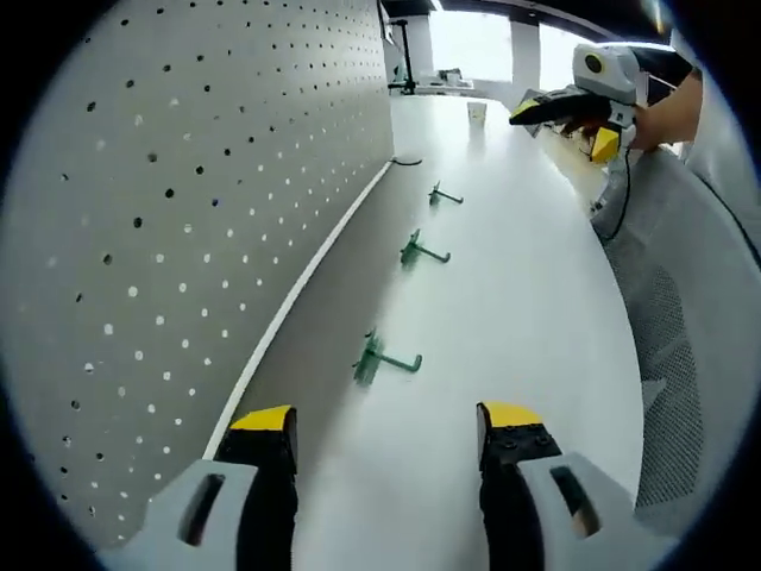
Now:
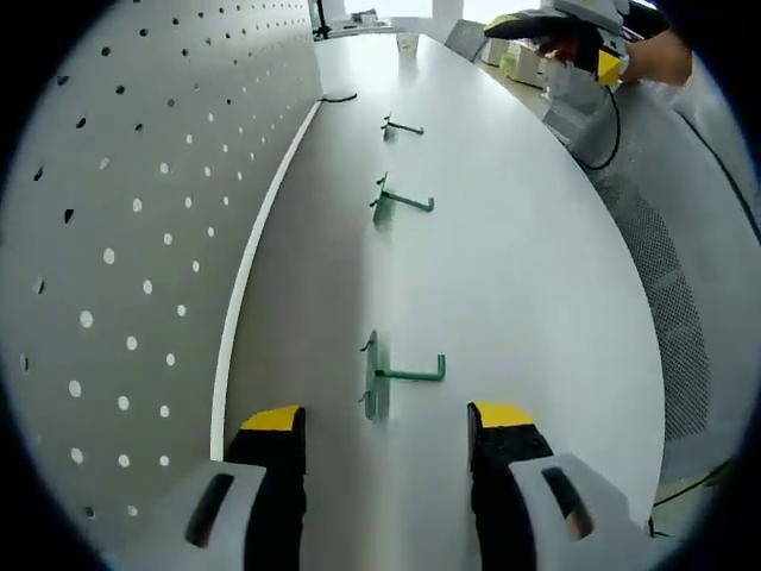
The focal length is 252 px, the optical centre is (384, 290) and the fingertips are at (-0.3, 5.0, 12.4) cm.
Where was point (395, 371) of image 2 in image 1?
[384, 356]
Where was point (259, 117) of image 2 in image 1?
[336, 171]
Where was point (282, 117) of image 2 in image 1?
[354, 173]
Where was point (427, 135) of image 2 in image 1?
[465, 204]
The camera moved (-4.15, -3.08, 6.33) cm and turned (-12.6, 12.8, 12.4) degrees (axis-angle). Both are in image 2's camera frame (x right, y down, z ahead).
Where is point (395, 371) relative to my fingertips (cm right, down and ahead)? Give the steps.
Same point in image 1: (384, 356)
Lens distortion: small
Without the rotation = (384, 356) rotated by (12.6, -12.8, -12.4) degrees = (336, 305)
Disparity in y = 305 - 371 = -66 px
Pixels from centre = 305 - 290 = 15 px
Depth = (focal length × move down - pixels from centre × move ahead) / disparity = (252 × (-3.08) - 15 × 6.33) / (-66) = (-776.16 - 94.95) / (-66) = -871.11 / (-66) = 13.2 cm
Right of the camera ≈ 0.6 cm
Down from the camera ≈ 4.4 cm
Offset = (right, down, depth) - fingertips = (0.6, 4.4, 13.2) - (-0.3, 5.0, 12.4) = (0.9, -0.6, 0.8) cm
Would the fingertips close on that exact spot? maybe
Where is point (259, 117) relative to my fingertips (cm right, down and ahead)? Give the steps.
Same point in image 1: (336, 171)
Lens distortion: too large to triangulate
Depth by eye ≈ 15.3 cm
Right of the camera ≈ -10.3 cm
Down from the camera ≈ -14.4 cm
Offset = (right, down, depth) - fingertips = (-10.3, -14.4, 15.3) - (-0.3, 5.0, 12.4) = (-10.0, -19.4, 2.9) cm
Would the fingertips close on that exact spot? no
